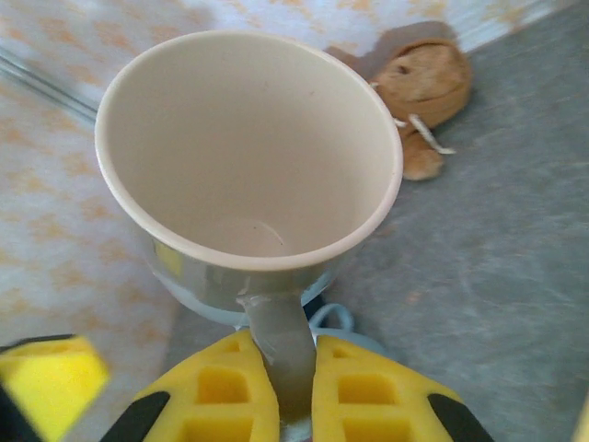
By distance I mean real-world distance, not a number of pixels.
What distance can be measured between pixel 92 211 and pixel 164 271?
75.5 cm

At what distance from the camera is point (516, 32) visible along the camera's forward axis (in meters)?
0.467

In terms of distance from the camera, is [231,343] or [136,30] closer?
[231,343]

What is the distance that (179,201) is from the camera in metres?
0.140

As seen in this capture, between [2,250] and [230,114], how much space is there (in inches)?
27.44

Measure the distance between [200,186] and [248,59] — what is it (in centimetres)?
5.3

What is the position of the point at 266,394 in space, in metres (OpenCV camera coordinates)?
(-0.006, 0.031, 0.062)

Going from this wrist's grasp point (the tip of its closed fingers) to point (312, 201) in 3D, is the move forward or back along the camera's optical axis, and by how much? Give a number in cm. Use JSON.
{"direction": "forward", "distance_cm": 4.7}

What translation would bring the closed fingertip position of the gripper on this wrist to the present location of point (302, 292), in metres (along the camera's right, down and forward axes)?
(0.001, -0.016, 0.001)

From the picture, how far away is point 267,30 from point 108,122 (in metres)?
0.516

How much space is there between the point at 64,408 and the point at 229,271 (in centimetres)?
17.9

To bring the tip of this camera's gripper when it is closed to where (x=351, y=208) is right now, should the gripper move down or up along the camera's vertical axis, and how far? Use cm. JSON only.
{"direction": "up", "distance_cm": 3.8}

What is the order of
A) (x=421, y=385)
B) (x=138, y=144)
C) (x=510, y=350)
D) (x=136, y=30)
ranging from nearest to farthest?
1. (x=421, y=385)
2. (x=138, y=144)
3. (x=510, y=350)
4. (x=136, y=30)

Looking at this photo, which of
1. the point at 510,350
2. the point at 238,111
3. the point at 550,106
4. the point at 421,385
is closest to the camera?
the point at 421,385

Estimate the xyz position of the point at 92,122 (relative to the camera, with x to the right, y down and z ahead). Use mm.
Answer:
(-439, -205, 761)

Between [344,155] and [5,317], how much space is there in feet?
2.393

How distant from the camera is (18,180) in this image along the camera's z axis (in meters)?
0.654

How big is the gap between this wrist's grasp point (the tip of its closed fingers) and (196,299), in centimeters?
3.2

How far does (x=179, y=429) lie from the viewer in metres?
0.053

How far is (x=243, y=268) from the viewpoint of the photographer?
0.075 meters

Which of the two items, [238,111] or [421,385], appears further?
[238,111]

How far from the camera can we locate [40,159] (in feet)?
2.251

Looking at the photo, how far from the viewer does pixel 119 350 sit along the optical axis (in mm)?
724

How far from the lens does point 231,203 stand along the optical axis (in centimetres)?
15.5

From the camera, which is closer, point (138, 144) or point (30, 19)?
point (138, 144)

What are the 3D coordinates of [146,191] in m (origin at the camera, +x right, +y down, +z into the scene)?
(-0.051, -0.009, 0.121)

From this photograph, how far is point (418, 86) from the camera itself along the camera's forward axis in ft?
1.426
